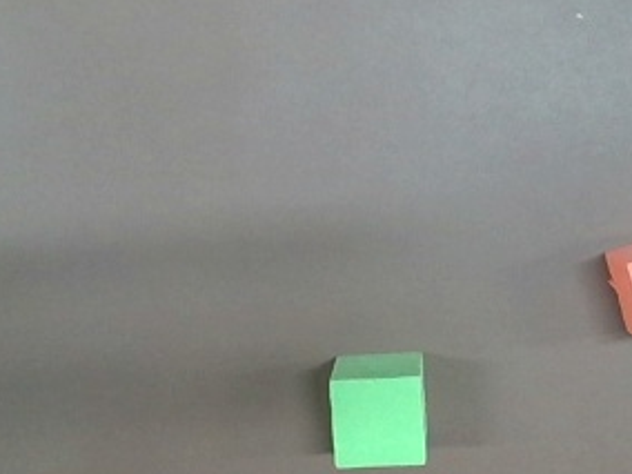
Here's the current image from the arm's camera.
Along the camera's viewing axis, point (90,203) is 609 millimeters out.
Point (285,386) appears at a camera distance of 611 millimeters.
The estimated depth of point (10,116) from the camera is 607 millimeters.
